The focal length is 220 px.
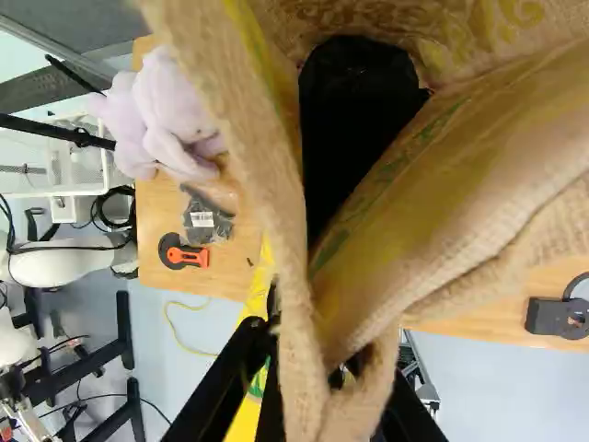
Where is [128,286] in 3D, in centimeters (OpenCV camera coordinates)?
(-123.8, 39.8, 154.6)

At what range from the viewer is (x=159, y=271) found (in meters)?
0.561

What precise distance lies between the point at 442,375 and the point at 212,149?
1430 millimetres

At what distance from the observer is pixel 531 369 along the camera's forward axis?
1011mm

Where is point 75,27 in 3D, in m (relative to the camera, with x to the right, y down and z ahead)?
(-0.558, -0.501, 0.500)

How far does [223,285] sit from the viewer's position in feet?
1.718

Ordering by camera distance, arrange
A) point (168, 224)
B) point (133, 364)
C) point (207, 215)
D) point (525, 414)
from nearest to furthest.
point (207, 215) → point (168, 224) → point (525, 414) → point (133, 364)

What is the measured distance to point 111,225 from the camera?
2.652 ft

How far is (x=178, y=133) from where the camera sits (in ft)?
1.161

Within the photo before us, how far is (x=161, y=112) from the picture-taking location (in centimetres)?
32.8

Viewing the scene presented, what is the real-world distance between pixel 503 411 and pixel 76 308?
2.885 meters

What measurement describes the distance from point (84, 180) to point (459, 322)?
111.9 cm

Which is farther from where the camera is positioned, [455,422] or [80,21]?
[455,422]

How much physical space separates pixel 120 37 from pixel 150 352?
181.3cm

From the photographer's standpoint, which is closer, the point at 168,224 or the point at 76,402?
the point at 168,224

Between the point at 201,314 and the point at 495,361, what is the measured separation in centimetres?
163.7

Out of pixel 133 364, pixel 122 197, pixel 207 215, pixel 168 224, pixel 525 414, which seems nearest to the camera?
pixel 207 215

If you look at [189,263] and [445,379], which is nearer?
[189,263]

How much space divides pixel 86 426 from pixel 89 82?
2.792 meters

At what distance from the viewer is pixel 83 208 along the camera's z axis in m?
0.765

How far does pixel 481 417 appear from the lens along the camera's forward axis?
1.087 metres

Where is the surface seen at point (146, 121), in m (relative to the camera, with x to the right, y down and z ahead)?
(-0.247, -0.173, 0.343)

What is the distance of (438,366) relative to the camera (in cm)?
110.9
